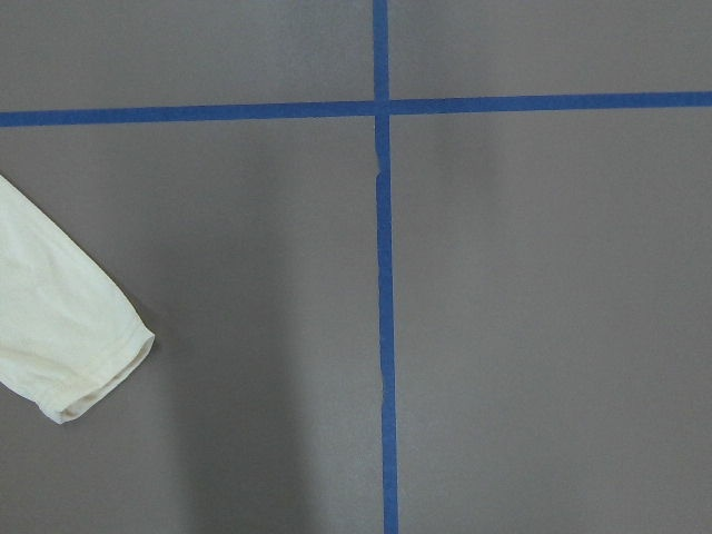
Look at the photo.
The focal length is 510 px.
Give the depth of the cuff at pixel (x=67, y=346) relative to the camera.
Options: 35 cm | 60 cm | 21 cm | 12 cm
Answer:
35 cm
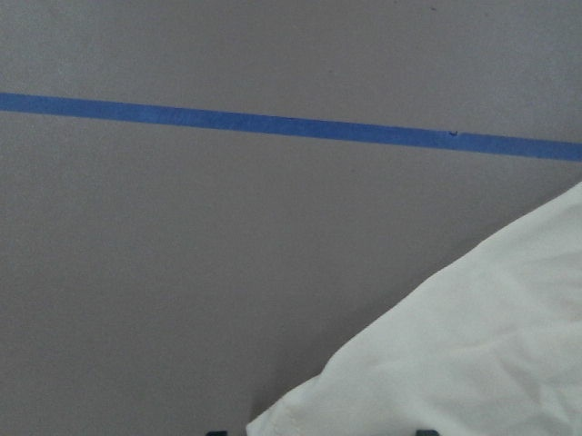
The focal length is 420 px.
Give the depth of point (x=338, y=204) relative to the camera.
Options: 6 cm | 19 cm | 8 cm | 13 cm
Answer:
19 cm
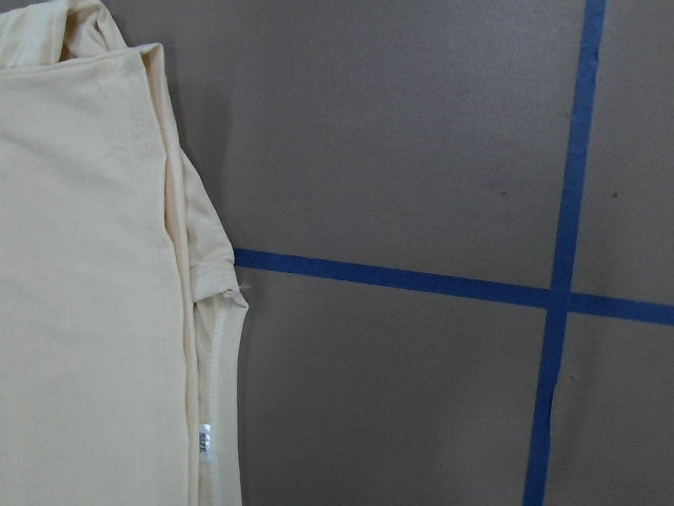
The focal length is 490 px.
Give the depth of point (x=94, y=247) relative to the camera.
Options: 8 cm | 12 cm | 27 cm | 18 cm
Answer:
27 cm
